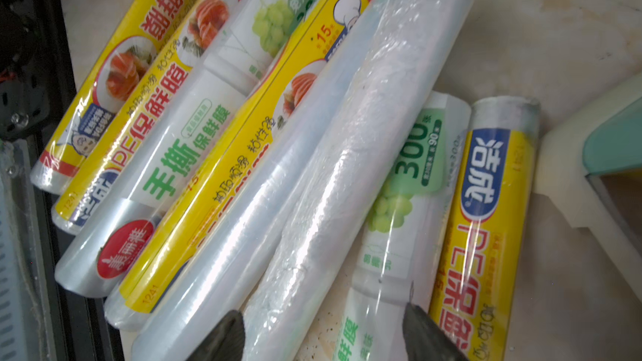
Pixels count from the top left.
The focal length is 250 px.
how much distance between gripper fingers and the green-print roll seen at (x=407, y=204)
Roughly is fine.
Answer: 3in
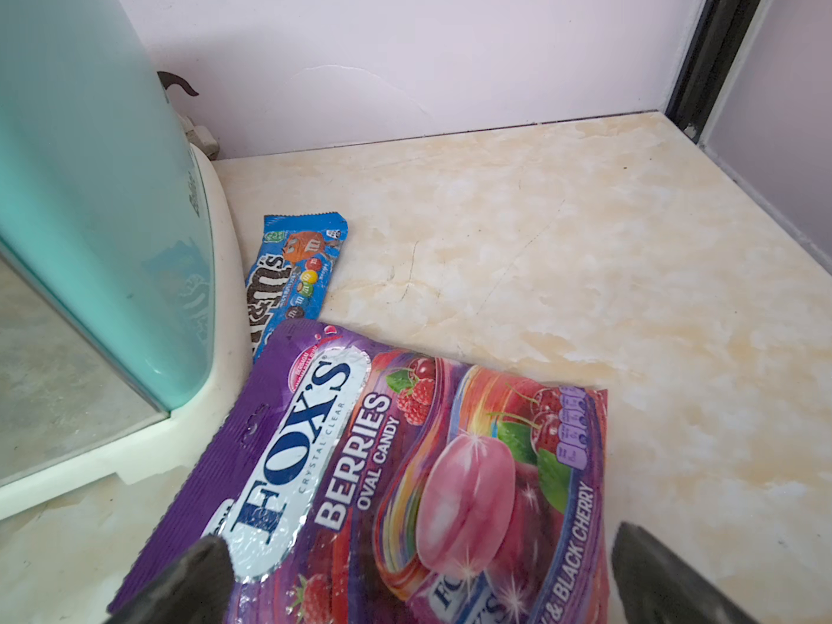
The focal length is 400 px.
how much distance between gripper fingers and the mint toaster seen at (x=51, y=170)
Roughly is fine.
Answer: 5in
